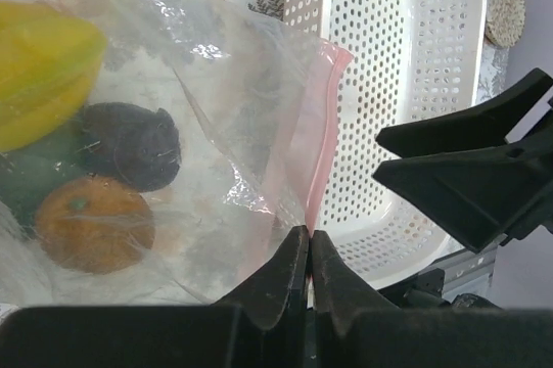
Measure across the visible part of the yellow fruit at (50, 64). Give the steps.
Physical span ≈ 8.0 cm
Edge pixels: (50, 7), (50, 132)
Span in pixels = 132 - 7 = 125 px
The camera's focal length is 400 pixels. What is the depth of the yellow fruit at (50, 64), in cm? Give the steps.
Distance = focal length * physical span / span in pixels = 400 * 8.0 / 125 = 25.6 cm
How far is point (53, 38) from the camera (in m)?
0.255
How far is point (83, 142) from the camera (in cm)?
27.6
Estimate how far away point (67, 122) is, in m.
0.269
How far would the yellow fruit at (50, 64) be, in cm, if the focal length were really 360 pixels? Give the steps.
Distance = focal length * physical span / span in pixels = 360 * 8.0 / 125 = 23.0 cm
